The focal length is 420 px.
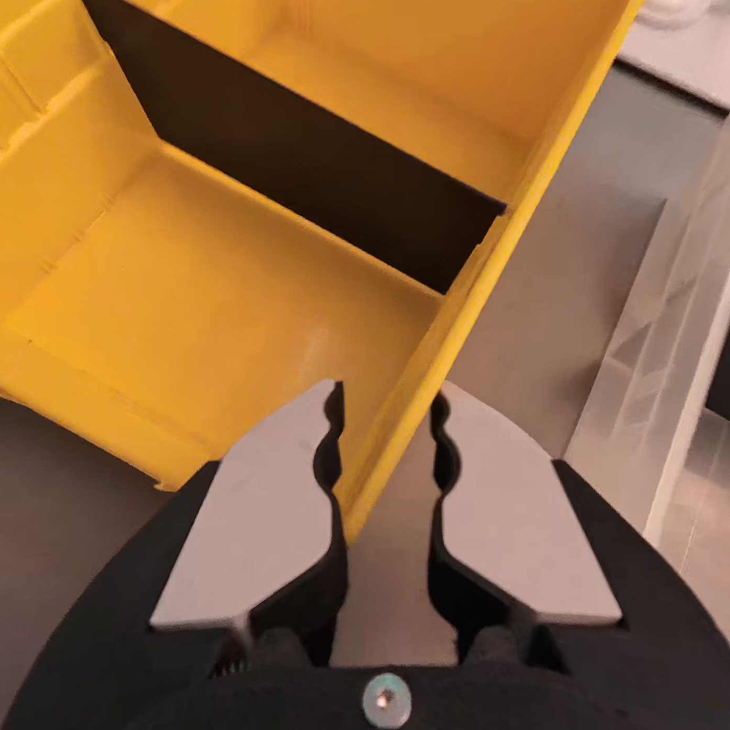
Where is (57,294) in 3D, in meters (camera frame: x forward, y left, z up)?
(0.229, 0.154, 0.033)

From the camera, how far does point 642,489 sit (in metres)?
0.12

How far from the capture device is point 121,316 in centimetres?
22.6

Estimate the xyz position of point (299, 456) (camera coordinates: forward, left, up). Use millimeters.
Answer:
(95, 14, -22)

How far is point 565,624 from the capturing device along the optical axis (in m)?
0.06

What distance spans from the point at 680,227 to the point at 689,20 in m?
0.23

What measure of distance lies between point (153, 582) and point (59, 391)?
0.12 metres

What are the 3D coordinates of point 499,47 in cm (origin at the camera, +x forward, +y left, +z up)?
(25.0, -7.7, 17.4)

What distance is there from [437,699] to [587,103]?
7.28 inches

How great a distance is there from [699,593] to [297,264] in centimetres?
27.1

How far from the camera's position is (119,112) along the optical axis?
0.767ft

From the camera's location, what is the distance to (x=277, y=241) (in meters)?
0.25

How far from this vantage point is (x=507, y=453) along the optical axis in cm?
9.3

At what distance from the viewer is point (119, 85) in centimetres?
22.9

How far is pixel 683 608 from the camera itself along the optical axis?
0.06 meters

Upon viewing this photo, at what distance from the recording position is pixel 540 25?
233mm
